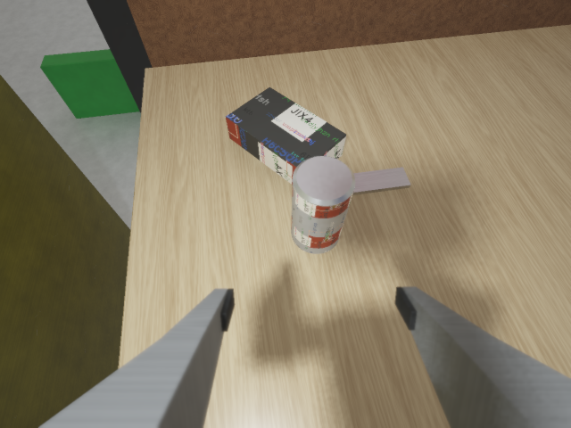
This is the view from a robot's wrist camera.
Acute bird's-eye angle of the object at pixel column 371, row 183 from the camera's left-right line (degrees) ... 9 degrees
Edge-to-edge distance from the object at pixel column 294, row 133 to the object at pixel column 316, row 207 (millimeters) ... 38 mm
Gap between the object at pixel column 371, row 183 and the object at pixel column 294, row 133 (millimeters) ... 26 mm
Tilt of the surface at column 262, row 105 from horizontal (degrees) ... 0 degrees
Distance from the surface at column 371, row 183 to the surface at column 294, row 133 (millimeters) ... 134 mm
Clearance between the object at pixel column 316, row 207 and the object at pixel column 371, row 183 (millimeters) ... 45 mm
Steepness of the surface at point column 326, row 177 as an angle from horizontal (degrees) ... 0 degrees
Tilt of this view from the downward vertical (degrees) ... 32 degrees
